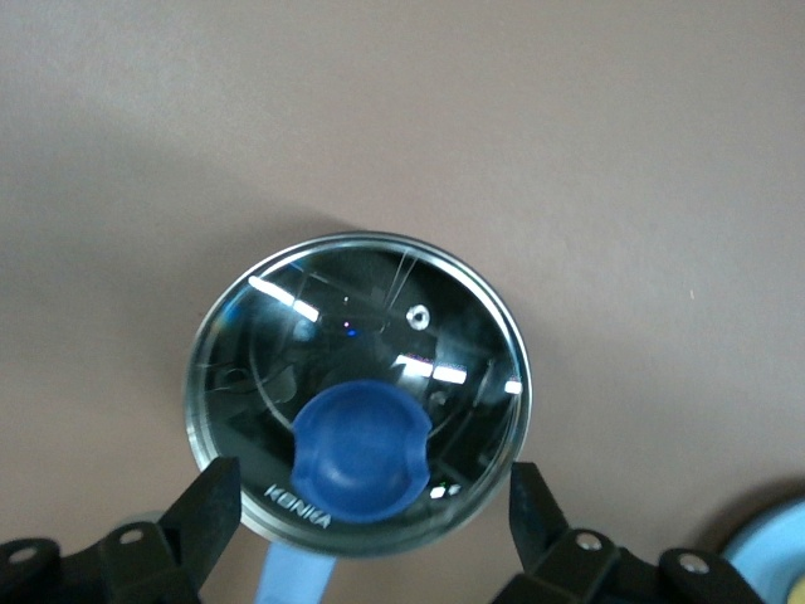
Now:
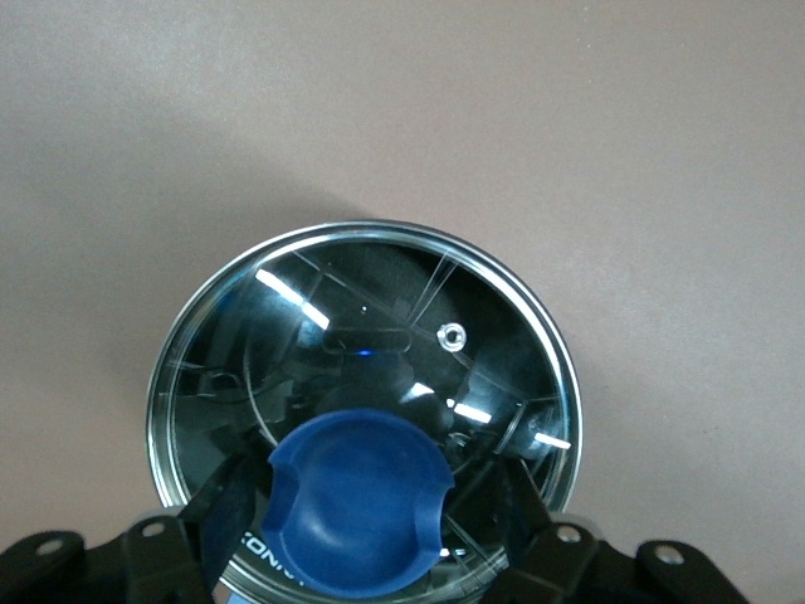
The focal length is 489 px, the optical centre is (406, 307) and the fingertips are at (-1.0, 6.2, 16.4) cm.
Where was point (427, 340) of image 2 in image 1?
[402, 319]
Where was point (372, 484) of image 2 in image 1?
[371, 437]
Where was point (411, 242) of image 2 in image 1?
[377, 246]
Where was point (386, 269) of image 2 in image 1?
[361, 265]
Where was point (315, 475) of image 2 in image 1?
[327, 435]
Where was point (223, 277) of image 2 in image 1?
[229, 294]
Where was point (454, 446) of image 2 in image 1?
[436, 403]
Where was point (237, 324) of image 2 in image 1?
[239, 326]
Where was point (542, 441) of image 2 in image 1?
[506, 390]
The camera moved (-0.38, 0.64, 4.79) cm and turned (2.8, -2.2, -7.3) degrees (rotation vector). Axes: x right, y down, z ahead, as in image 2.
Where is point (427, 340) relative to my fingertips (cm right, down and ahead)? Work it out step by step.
Same point in image 1: (402, 319)
Lens distortion: small
With the camera's turn undone = (402, 319) rotated by (-2.8, 2.2, 7.3) degrees = (418, 343)
Disparity in x = 418 - 427 = -9 px, too small to triangulate
Estimated depth ~ 23.8 cm
Right of the camera = (x - centre x) * depth / focal length = (427 - 406) * 23.8 / 489 = 1.0 cm
Down from the camera = (y - centre y) * depth / focal length = (340 - 307) * 23.8 / 489 = 1.6 cm
From the fingertips = (right, down, depth) - fingertips = (1.0, 1.6, 23.8) - (-1.0, 6.2, 16.4) = (2.0, -4.6, 7.4) cm
Between the fingers? no
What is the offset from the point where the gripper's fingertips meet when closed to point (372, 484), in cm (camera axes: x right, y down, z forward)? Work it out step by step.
Same point in image 1: (371, 437)
Lens distortion: small
With the camera's turn undone = (371, 437) rotated by (-2.8, 2.2, 7.3) degrees = (371, 458)
Disparity in y = 458 - 484 = -26 px
Pixels from centre = 458 - 307 = 151 px
Depth = (focal length * move down - pixels from centre * move ahead) / disparity = (489 * 0.64 - 151 * 4.79) / (-26) = (312.96 - 723.29) / (-26) = -410.33 / (-26) = 15.8 cm
Right of the camera = (x - centre x) * depth / focal length = (372 - 406) * 15.8 / 489 = -1.1 cm
Down from the camera = (y - centre y) * depth / focal length = (484 - 307) * 15.8 / 489 = 5.7 cm
From the fingertips = (right, down, depth) - fingertips = (-1.1, 5.7, 15.8) - (-1.0, 6.2, 16.4) = (-0.1, -0.5, -0.6) cm
Between the fingers? yes
